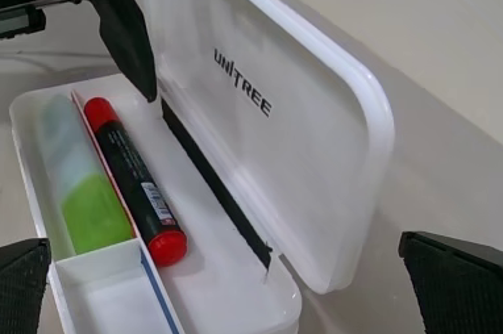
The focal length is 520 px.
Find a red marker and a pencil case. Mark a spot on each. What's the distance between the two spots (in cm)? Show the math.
Red marker: at (133, 182), depth: about 23.4 cm
Pencil case: at (206, 226), depth: about 23.7 cm
Gap in the image plane: about 3.8 cm
Depth gap = 23.7 - 23.4 = 0.3 cm
Straight-line distance = sqrt(gap in the image plane^2 + depth gap^2) = sqrt(3.8^2 + 0.3^2) = 3.8 cm
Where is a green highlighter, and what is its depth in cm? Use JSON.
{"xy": [73, 182], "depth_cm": 23.4}
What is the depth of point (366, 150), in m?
0.139
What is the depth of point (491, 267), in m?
0.076
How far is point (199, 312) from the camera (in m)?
0.203
